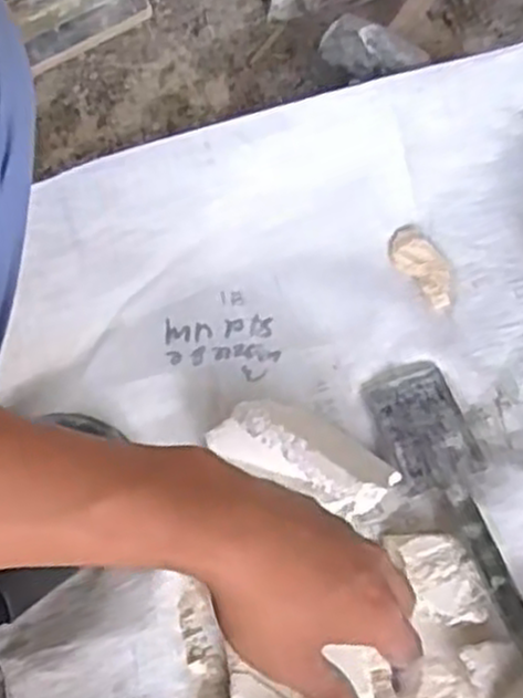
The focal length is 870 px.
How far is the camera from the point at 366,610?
0.39 m

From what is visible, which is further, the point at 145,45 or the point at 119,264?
the point at 145,45

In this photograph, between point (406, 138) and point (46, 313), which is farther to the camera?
point (406, 138)

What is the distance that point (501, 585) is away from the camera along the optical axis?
0.64 m

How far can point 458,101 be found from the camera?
0.75 m

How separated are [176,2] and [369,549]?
57.4 cm

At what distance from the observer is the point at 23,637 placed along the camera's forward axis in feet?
2.04

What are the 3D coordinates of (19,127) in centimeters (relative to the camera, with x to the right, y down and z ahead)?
(-10.3, -9.4, 36.2)

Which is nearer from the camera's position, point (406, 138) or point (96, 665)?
point (96, 665)

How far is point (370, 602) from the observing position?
39.3 cm

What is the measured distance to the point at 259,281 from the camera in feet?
2.40

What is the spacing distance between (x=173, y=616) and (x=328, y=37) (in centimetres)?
48.9

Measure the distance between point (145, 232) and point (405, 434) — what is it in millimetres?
261

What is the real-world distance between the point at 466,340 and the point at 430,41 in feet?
0.93

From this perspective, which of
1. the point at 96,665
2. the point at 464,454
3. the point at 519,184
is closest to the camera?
the point at 96,665

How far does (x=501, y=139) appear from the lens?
2.527 ft

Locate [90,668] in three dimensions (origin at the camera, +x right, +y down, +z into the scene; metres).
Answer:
(-0.121, 0.225, 0.611)

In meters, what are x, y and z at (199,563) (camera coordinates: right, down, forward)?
(-0.025, 0.086, 0.351)

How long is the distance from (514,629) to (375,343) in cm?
24.0

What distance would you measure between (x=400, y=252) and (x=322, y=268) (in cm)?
6.8

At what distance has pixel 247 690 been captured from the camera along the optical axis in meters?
0.63

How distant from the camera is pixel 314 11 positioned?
796 millimetres

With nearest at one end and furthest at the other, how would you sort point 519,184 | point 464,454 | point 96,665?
1. point 96,665
2. point 464,454
3. point 519,184
